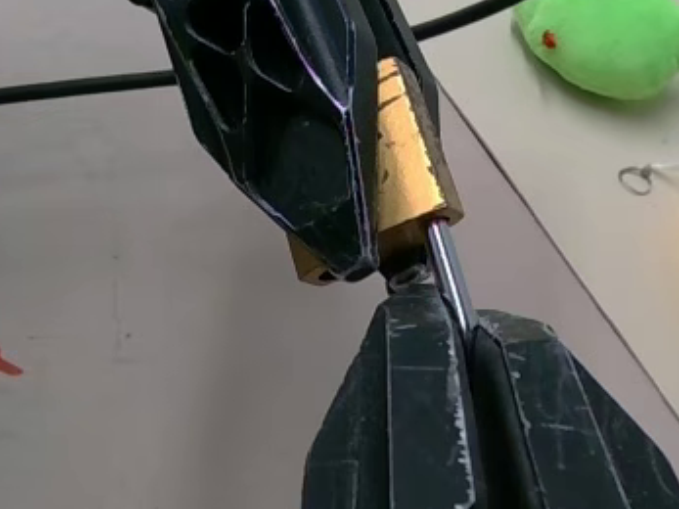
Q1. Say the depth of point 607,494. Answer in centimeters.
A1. 6.2cm

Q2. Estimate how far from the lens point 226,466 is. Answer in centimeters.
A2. 21.4cm

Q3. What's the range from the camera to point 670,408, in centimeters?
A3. 25.8cm

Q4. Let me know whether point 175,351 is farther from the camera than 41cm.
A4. no

